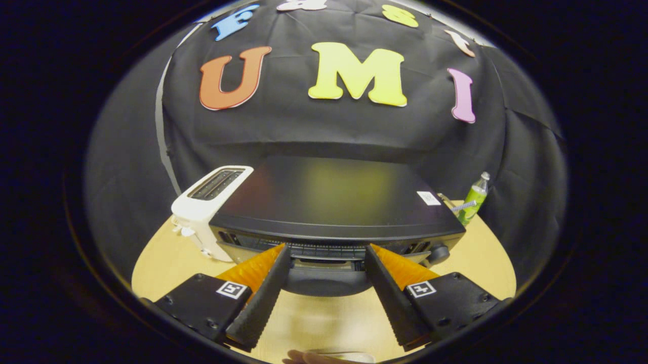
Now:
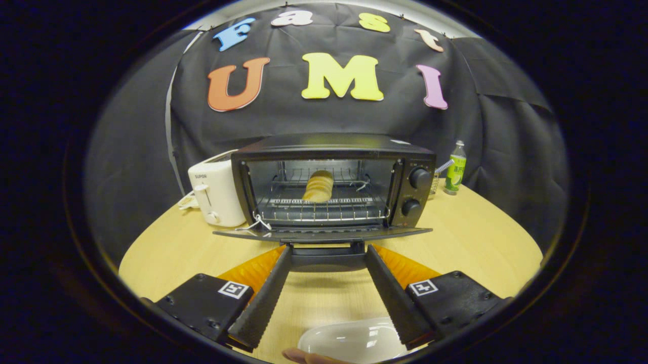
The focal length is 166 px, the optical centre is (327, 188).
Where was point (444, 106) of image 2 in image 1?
[472, 120]
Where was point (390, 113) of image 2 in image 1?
[412, 123]
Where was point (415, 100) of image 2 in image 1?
[442, 110]
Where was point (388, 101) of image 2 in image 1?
[411, 109]
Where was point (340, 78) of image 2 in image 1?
[357, 75]
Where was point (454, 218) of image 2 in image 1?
[456, 263]
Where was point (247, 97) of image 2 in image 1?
[243, 94]
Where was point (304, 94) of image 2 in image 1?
[311, 92]
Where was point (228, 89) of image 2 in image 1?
[221, 83]
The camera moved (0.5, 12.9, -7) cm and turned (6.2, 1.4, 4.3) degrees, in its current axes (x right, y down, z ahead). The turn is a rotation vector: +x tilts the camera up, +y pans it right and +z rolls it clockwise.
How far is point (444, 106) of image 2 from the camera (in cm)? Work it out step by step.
Match in image 1: (472, 120)
Lens distortion: too large to triangulate
Depth by eye ≈ 56.4 cm
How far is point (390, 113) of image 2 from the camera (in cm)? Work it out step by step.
Match in image 1: (412, 123)
Lens distortion: too large to triangulate
Depth by eye ≈ 58.9 cm
